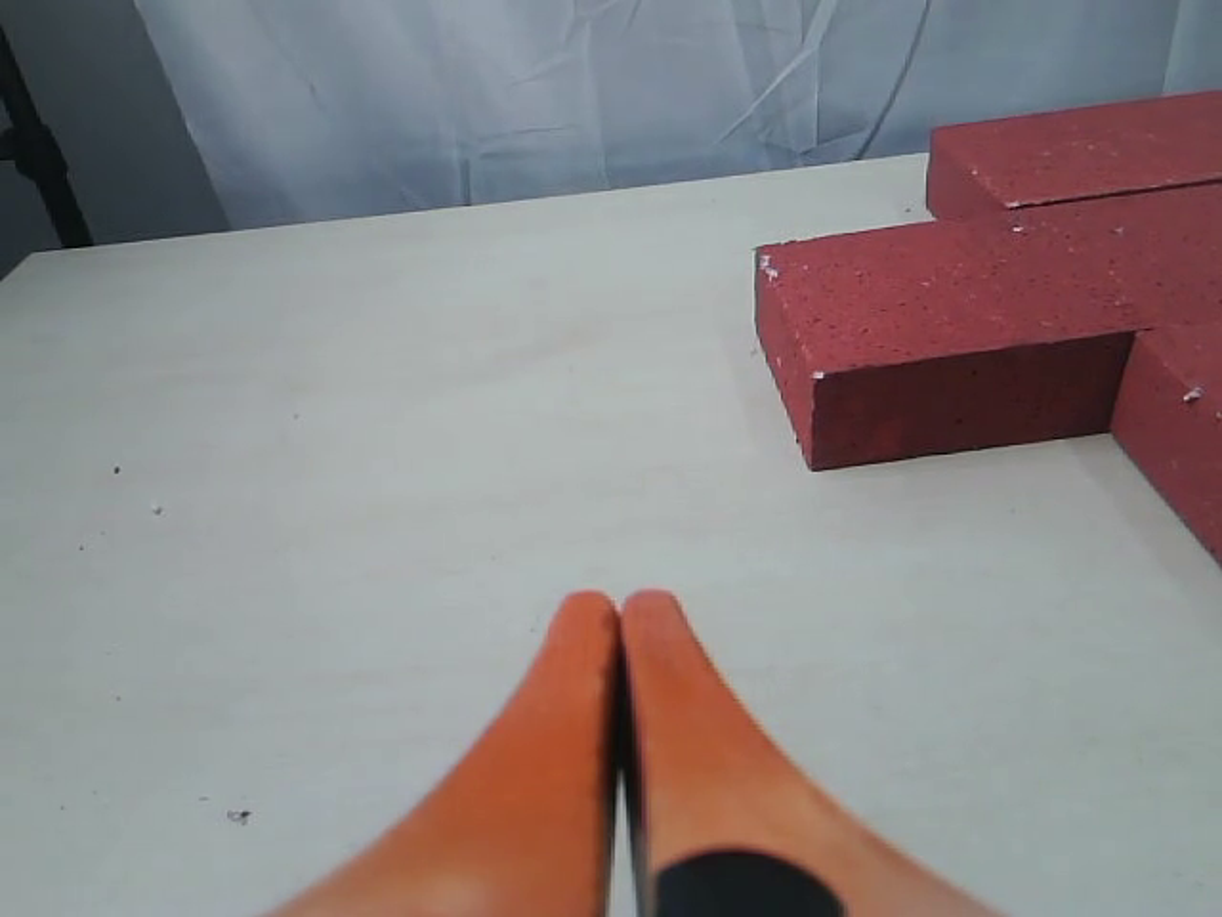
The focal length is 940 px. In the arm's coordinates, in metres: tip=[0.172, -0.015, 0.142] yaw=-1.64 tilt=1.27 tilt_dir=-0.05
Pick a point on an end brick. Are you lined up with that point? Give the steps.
End brick: pixel (936, 335)
Spot straight below the gripper: below the image
Offset right in the image ≈ 0.127 m
Offset up in the image ≈ 0.252 m
Image right, in the arm's axes = (cos(yaw), sin(yaw)) = (cos(-1.64), sin(-1.64)) = (-0.069, -0.998)
Image up, in the arm's axes = (-sin(yaw), cos(yaw)) = (0.998, -0.069)
Move = offset right * image right + offset up * image up = 0.127 * (-0.069, -0.998) + 0.252 * (0.998, -0.069) = (0.243, -0.144) m
New position = tip + move = (0.172, -0.015) + (0.243, -0.144) = (0.415, -0.159) m
Length of the move = sqrt(0.243^2 + (-0.144)^2) = 0.282 m
Lined up (within 0.02 m)? 0.282 >= 0.02, so no
